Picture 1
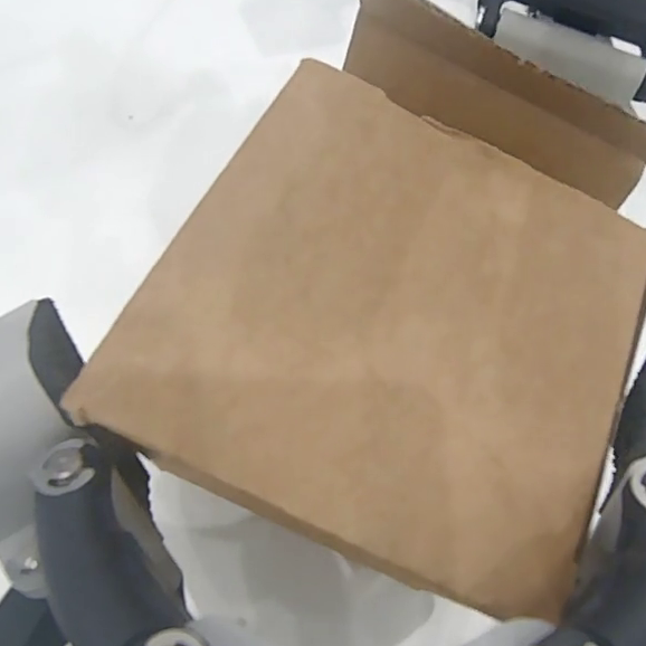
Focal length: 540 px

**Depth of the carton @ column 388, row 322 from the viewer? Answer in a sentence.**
It's 10.2 centimeters away.

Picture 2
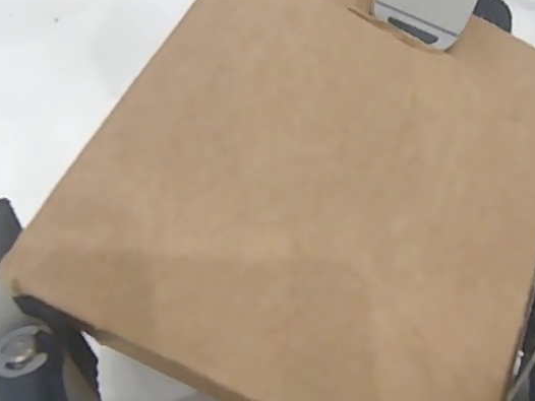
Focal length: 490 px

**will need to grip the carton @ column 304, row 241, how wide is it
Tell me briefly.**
Close to 9.7 centimeters.

